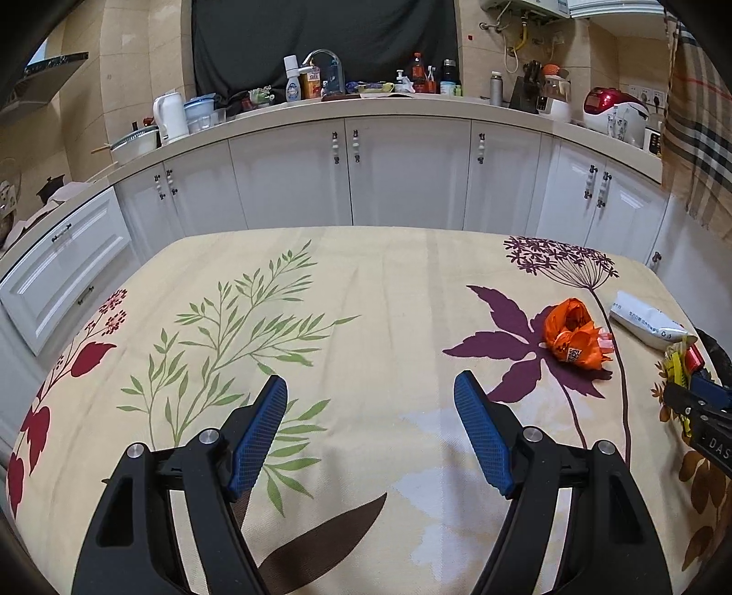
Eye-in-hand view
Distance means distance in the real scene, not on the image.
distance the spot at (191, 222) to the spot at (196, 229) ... 44 mm
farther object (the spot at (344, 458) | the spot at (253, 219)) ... The spot at (253, 219)
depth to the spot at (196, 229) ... 1028 mm
